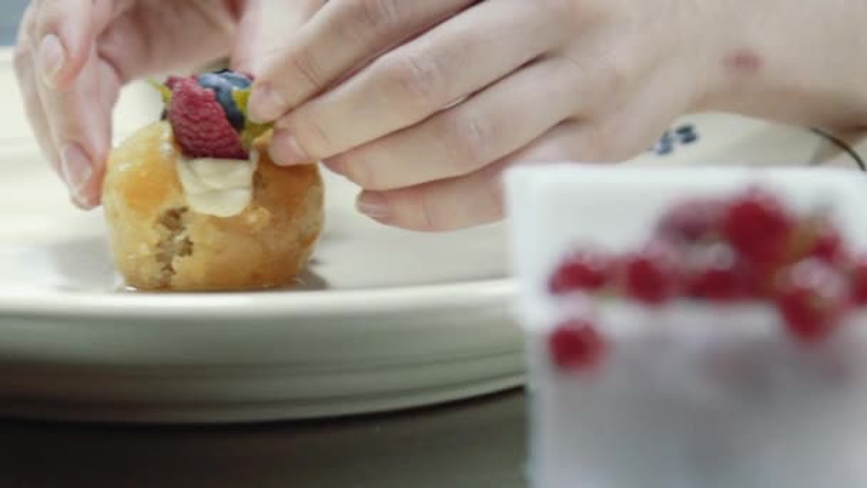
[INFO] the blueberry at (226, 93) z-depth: 36 cm
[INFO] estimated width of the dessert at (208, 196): 5 cm
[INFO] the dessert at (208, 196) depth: 37 cm
